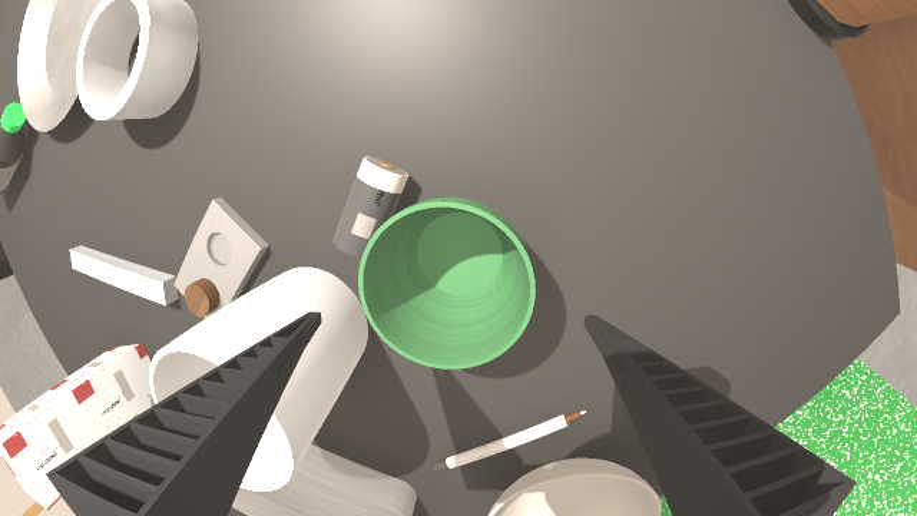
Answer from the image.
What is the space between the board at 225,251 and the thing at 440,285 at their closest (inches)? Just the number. 3.6
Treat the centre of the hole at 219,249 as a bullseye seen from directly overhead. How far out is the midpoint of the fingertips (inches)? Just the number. 6.7
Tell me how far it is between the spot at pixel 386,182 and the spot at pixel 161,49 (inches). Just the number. 6.9
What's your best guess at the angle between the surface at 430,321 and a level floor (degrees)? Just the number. 77
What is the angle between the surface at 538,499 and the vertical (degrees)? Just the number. 86
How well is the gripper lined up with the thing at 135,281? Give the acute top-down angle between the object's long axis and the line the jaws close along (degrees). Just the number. 8
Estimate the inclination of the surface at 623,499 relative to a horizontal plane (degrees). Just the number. 45
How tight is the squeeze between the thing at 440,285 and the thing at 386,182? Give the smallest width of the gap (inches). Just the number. 0.4
